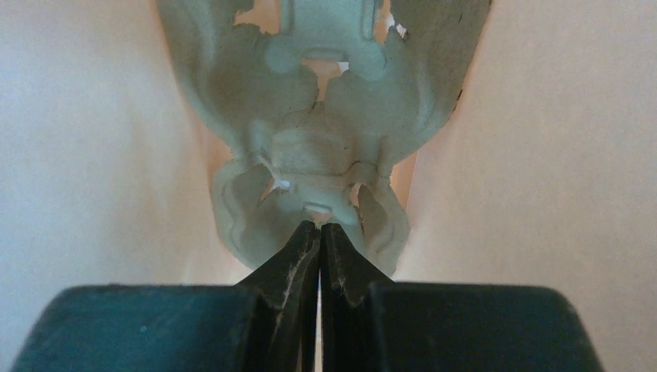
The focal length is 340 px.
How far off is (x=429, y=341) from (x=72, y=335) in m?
0.032

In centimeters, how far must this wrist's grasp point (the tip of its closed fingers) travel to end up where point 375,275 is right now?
6.7

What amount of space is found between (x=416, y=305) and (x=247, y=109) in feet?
0.526

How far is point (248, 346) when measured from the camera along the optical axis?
0.032m

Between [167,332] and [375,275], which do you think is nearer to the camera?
[167,332]

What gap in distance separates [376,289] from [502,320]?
1.2cm

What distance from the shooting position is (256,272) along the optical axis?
86mm

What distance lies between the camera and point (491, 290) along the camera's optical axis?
33mm

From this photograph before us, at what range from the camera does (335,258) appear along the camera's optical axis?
9.6cm

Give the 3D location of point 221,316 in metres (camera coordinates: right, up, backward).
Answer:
(-0.010, -0.012, -0.031)

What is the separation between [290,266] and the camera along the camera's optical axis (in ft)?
0.292

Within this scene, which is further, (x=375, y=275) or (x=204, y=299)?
(x=375, y=275)

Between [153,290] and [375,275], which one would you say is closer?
[153,290]

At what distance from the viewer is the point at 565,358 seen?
0.098ft

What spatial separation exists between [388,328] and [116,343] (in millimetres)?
25

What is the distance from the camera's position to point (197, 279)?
266 mm

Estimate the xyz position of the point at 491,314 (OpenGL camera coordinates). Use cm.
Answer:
(1.6, -1.2, -3.2)

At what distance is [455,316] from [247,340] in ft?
0.066

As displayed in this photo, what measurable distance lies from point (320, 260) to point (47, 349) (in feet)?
0.257

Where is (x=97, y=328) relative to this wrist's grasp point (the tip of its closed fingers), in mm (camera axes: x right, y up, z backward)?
(-18, 5, 119)

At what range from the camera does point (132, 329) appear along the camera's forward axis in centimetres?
3.1

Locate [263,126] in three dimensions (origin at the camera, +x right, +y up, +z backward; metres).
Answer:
(-0.033, 0.031, -0.179)

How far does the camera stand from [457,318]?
3.1 cm

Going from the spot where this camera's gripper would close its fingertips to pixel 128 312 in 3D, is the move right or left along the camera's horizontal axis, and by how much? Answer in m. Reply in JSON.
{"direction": "left", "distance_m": 0.016}
